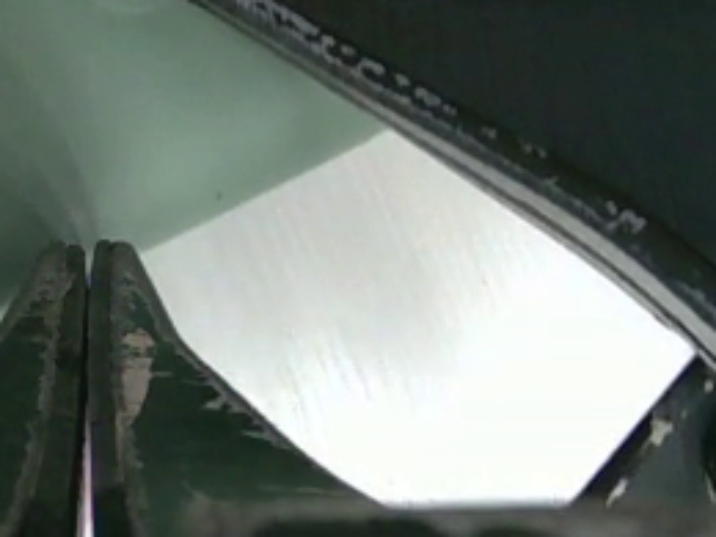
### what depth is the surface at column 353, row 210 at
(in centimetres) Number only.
21.0

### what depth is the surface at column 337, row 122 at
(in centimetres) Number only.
18.0

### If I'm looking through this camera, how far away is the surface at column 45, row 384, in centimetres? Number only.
9.5

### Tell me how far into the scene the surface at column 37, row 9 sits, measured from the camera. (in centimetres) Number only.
13.9

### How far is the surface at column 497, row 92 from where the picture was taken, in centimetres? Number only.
12.1

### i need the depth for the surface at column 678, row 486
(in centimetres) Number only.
28.8

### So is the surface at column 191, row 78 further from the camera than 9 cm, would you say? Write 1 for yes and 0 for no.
1

